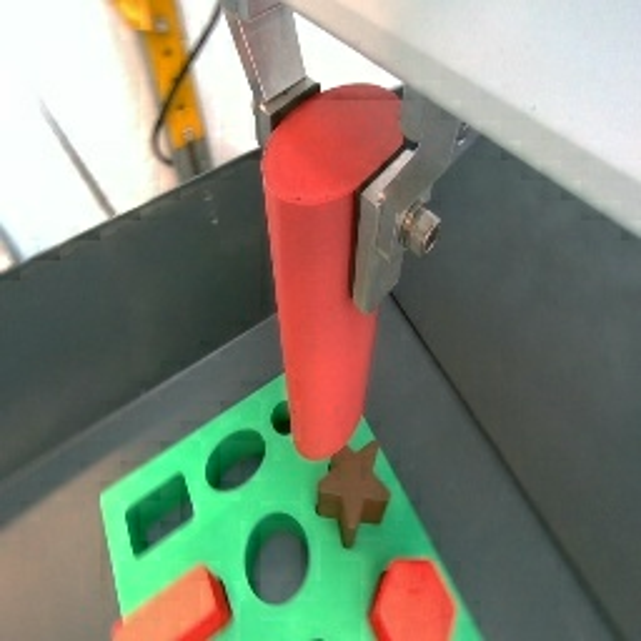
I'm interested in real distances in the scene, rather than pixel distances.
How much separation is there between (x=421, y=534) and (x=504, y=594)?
98mm

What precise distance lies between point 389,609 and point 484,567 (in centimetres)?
15.0

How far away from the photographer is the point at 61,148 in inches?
14.71

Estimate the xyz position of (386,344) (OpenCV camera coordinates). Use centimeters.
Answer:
(8.6, 2.1, 45.9)

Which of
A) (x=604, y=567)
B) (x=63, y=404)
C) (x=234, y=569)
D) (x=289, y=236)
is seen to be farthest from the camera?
(x=63, y=404)

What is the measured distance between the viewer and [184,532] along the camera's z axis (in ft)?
1.05

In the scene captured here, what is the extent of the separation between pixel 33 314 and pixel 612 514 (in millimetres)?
518

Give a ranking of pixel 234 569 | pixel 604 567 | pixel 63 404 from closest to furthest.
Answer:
pixel 234 569 → pixel 604 567 → pixel 63 404

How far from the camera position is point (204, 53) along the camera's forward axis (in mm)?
398

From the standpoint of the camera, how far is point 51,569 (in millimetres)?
355

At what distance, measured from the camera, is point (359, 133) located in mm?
128

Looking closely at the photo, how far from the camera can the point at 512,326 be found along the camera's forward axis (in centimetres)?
39.0

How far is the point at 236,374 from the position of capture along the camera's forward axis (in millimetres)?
444

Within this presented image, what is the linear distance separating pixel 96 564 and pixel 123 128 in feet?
1.04

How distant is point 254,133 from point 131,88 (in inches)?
5.88

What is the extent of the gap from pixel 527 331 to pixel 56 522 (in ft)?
1.57

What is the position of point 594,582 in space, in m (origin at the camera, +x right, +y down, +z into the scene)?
(0.244, 0.170, 0.335)

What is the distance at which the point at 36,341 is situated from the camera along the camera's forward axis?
35.2 centimetres

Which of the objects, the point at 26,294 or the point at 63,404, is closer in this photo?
the point at 26,294

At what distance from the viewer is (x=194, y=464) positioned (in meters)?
0.35

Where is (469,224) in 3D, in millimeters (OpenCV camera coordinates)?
(170, -78, 423)

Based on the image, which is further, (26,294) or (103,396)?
(103,396)

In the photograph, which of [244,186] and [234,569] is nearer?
[234,569]
